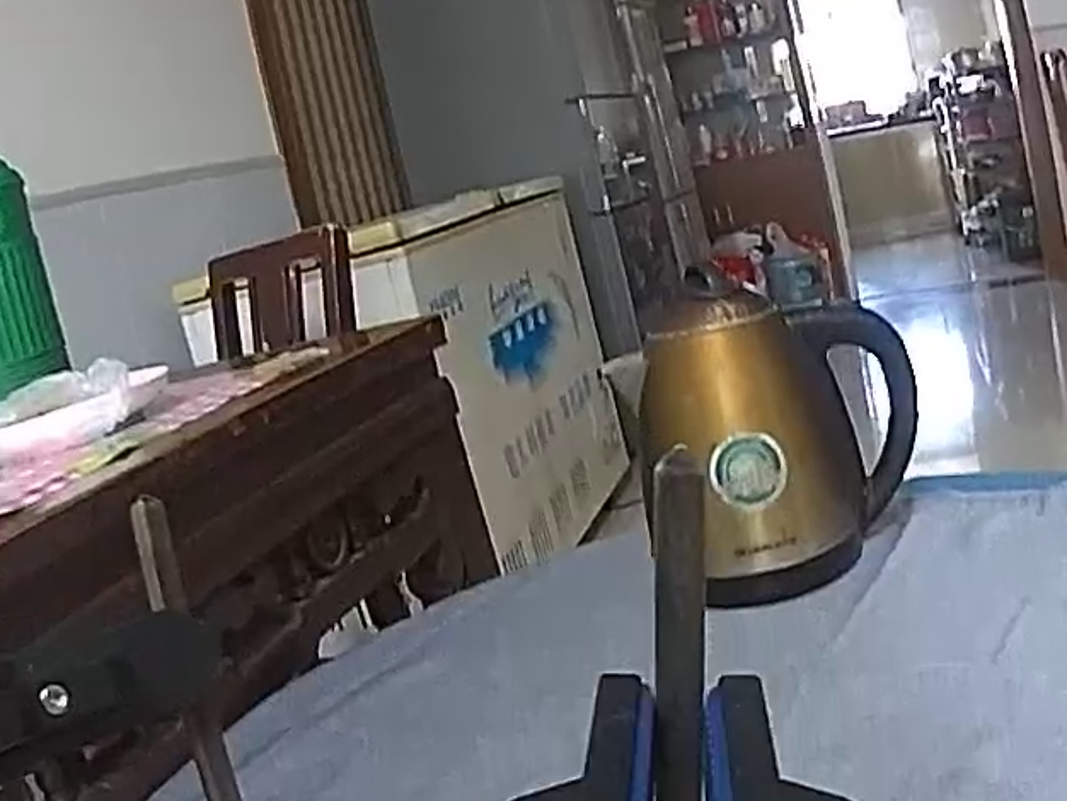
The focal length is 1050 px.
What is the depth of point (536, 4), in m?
2.88
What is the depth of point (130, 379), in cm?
83.8
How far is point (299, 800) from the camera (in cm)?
59.2
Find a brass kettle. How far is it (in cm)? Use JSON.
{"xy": [745, 392], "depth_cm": 71.3}
